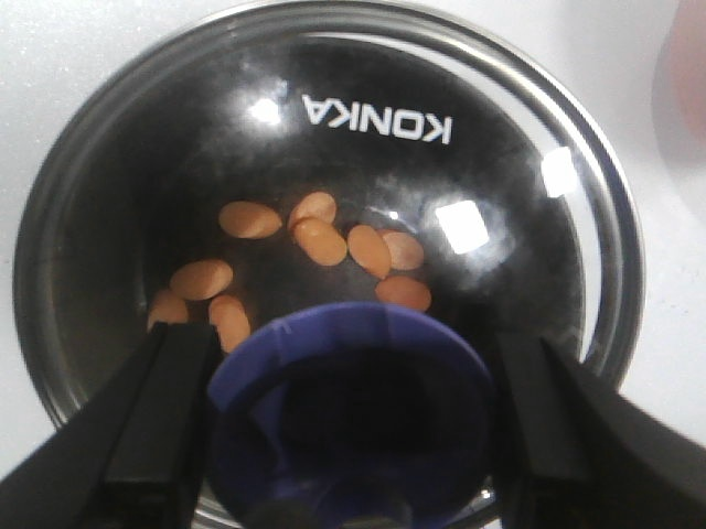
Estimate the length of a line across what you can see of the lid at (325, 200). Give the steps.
True size ≈ 21.5 cm
Edge pixels: (22, 221), (622, 180)
Size in the image = sqrt((622 - 22)^2 + (221 - 180)^2) = 601 px
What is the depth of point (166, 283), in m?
0.251
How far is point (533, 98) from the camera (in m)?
0.227
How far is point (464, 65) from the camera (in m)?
0.232
